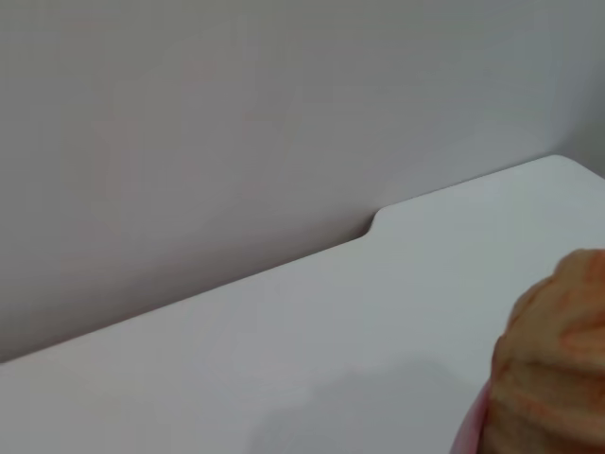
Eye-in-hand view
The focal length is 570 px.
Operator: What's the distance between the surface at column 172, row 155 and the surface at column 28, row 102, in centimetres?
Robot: 8.8 centimetres
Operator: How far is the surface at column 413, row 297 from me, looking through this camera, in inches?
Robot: 17.3 inches
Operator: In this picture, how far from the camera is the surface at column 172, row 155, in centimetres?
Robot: 32.8 centimetres
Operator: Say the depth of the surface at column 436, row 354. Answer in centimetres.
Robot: 39.5 centimetres
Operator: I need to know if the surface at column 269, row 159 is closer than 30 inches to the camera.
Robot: yes
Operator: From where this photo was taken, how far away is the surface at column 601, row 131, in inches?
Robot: 32.9 inches
